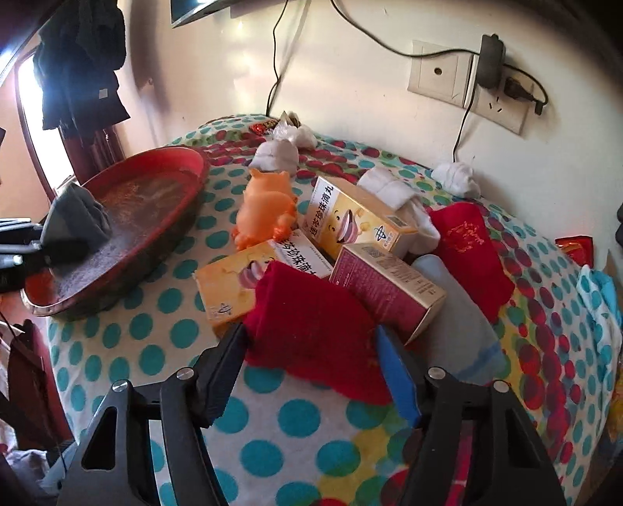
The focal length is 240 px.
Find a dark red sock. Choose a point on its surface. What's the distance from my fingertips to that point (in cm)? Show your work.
Where the fingertips would meet: at (312, 330), depth ≈ 12.9 cm
Dark red sock: at (312, 331), depth ≈ 10.6 cm
Ahead = object depth − fingertip depth = 10.6 − 12.9 = -2.3 cm
Right of the fingertips ≈ -0.1 cm
Down from the fingertips ≈ -0.6 cm
Total distance = √(ahead² + right² + down²) = √((-2.3)² + (-0.1)² + (-0.6)²) = 2.4 cm
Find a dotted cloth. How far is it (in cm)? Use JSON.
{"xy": [164, 304], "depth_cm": 16.9}
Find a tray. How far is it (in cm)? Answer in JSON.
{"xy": [191, 171], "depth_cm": 31.2}
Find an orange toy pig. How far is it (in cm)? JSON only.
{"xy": [264, 206], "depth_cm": 17.7}
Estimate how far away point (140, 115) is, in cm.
86.3
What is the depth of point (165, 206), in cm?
25.9
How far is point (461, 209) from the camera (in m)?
0.167
